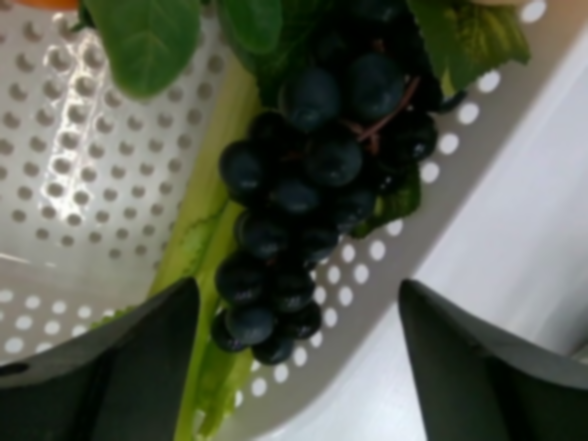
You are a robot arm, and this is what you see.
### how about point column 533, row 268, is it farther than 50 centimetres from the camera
No

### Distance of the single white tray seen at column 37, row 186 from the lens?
Roughly 19.0 centimetres.

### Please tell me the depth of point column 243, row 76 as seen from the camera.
The camera is 16.2 centimetres from point column 243, row 76.

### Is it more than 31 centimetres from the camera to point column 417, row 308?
No

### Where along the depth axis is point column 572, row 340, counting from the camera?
Looks like 33.6 centimetres.

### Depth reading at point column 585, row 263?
The camera is 29.5 centimetres from point column 585, row 263.

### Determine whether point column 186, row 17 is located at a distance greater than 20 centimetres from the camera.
No

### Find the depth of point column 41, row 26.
Roughly 16.4 centimetres from the viewpoint.

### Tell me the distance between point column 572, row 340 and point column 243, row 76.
It's about 33.3 centimetres.

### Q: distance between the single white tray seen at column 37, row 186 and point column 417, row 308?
roughly 16.5 centimetres

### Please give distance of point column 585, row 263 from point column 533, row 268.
Roughly 4.3 centimetres in a straight line.

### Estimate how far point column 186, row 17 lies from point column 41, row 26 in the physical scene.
Around 8.6 centimetres, point to point.

